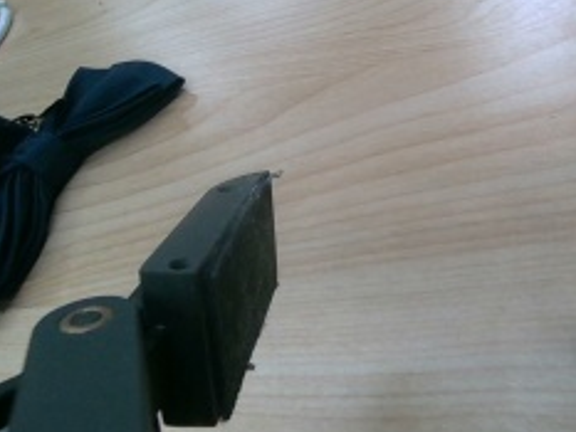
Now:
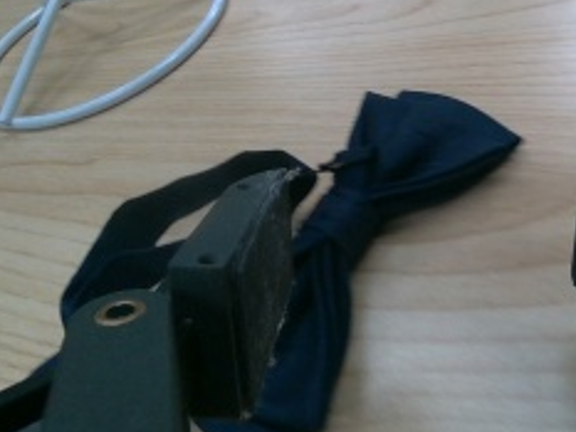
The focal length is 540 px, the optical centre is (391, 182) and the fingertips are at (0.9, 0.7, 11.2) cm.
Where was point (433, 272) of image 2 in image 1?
[112, 179]
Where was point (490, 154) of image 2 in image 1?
[153, 87]
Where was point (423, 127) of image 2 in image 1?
[114, 81]
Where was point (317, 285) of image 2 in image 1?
[5, 200]
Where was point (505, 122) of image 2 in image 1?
[175, 70]
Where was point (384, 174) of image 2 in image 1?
[75, 115]
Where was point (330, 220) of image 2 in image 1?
[24, 153]
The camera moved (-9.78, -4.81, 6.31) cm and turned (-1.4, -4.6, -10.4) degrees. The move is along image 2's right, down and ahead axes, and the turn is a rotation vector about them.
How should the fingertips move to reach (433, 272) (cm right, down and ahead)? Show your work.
Same point in image 1: (112, 179)
Lens distortion: small
With the camera's turn undone = (112, 179) rotated by (1.4, 4.6, 10.4) degrees = (170, 121)
Parallax in x = 170 - 433 = -263 px
Pixels from centre = 170 - 391 = -221 px
Depth = (focal length × move right - pixels from centre × move ahead) / parallax = (540 × (-9.78) - (-221) × 6.31) / (-263) = (-5281.2 - (-1394.51)) / (-263) = -3886.69 / (-263) = 14.8 cm
Right of the camera = (x - centre x) × depth / focal length = (433 - 391) × 14.8 / 540 = 1.2 cm
Down from the camera = (y - centre y) × depth / focal length = (272 - 182) × 14.8 / 540 = 2.5 cm
Offset = (right, down, depth) - fingertips = (1.2, 2.5, 14.8) - (0.9, 0.7, 11.2) = (0.3, 1.8, 3.6) cm
If I closed now, would that point be between the fingertips? no
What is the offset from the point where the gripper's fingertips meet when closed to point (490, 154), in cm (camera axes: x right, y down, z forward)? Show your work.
Same point in image 1: (153, 87)
Lens distortion: small
With the camera's turn undone = (153, 87) rotated by (1.4, 4.6, 10.4) degrees = (223, 40)
Parallax in x = 223 - 490 = -267 px
Pixels from centre = 223 - 391 = -168 px
Depth = (focal length × move right - pixels from centre × move ahead) / parallax = (540 × (-9.78) - (-168) × 6.31) / (-267) = (-5281.2 - (-1060.08)) / (-267) = -4221.12 / (-267) = 15.8 cm
Right of the camera = (x - centre x) × depth / focal length = (490 - 391) × 15.8 / 540 = 2.9 cm
Down from the camera = (y - centre y) × depth / focal length = (154 - 182) × 15.8 / 540 = -0.8 cm
Offset = (right, down, depth) - fingertips = (2.9, -0.8, 15.8) - (0.9, 0.7, 11.2) = (2.0, -1.5, 4.6) cm
If I closed now, would that point be between the fingertips? no
